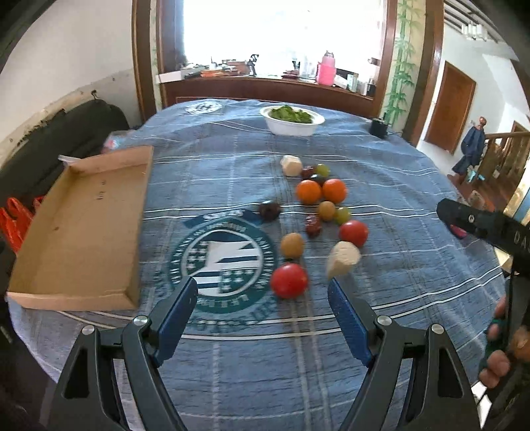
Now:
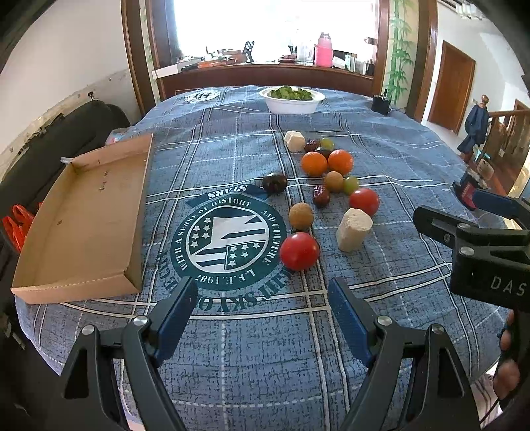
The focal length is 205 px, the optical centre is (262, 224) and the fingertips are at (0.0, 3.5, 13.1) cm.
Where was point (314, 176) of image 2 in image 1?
[308, 204]
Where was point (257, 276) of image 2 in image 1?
[248, 301]
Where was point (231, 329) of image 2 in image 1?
[223, 349]
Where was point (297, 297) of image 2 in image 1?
[285, 322]
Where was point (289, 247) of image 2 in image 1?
[280, 276]
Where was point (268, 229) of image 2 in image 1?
[261, 256]
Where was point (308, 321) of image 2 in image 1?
[294, 345]
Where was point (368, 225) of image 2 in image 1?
[355, 259]
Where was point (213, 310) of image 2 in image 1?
[207, 331]
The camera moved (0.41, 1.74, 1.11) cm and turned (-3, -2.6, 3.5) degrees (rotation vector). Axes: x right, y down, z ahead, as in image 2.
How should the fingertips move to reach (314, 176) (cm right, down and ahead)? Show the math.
Same point in image 1: (308, 204)
Lens distortion: too large to triangulate
Estimated depth ≈ 26.1 cm
Right of the camera ≈ 6.9 cm
Down from the camera ≈ -6.3 cm
From the fingertips = (right, down, depth) − fingertips = (6.9, -6.3, 26.1) − (0.0, 3.5, 13.1) = (6.9, -9.8, 13.0) cm
Between the fingers? no
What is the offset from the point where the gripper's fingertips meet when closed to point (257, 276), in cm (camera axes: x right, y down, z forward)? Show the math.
Same point in image 1: (248, 301)
Lens distortion: too large to triangulate
Estimated depth ≈ 17.1 cm
Right of the camera = (x − centre x) × depth / focal length = (257 − 262) × 17.1 / 205 = -0.4 cm
Down from the camera = (y − centre y) × depth / focal length = (276 − 224) × 17.1 / 205 = 4.3 cm
From the fingertips = (right, down, depth) − fingertips = (-0.4, 4.3, 17.1) − (0.0, 3.5, 13.1) = (-0.4, 0.8, 4.0) cm
Between the fingers? no
